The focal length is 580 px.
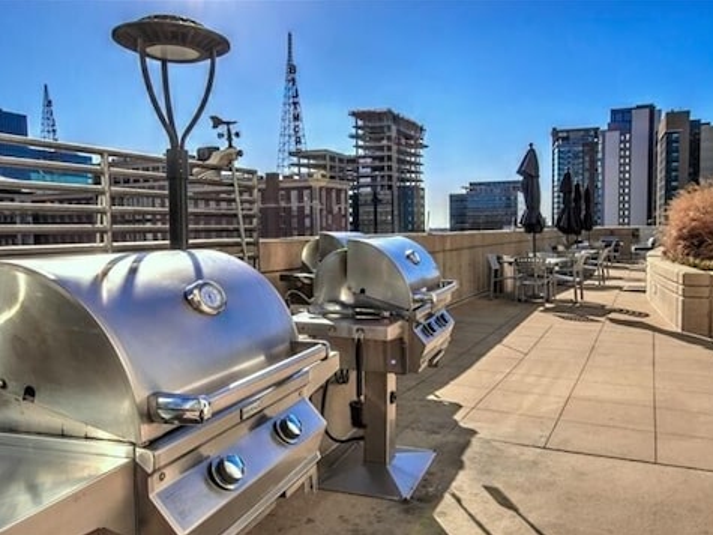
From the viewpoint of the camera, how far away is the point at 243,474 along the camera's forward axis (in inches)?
59.5

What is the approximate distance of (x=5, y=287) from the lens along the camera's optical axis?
141 centimetres

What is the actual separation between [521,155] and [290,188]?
197 inches

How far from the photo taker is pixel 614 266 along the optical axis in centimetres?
1860

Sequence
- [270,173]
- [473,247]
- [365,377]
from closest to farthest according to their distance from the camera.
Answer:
[365,377]
[270,173]
[473,247]

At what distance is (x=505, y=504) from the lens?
318 centimetres

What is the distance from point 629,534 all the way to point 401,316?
4.94 feet

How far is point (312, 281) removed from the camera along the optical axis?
383cm

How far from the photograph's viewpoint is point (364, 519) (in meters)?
3.03

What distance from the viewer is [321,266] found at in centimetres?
336

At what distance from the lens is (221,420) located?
1455 millimetres

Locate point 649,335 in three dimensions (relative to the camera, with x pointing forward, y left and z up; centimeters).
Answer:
(776, -377, -88)

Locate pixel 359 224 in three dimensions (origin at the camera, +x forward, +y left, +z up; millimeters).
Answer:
(13870, -61, 1015)

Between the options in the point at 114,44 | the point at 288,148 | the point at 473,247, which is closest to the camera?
the point at 114,44

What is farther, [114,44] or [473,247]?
[473,247]

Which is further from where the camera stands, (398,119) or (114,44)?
(398,119)

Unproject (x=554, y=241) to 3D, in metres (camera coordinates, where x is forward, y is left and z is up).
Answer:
(19.41, -6.43, 0.86)

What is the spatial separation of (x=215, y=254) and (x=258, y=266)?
2.07m

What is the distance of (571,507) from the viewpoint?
3.15 metres

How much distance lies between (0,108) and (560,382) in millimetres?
5027

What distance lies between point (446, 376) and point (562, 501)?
8.62 feet

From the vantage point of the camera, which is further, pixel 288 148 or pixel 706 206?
pixel 288 148

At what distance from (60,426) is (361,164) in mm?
28626
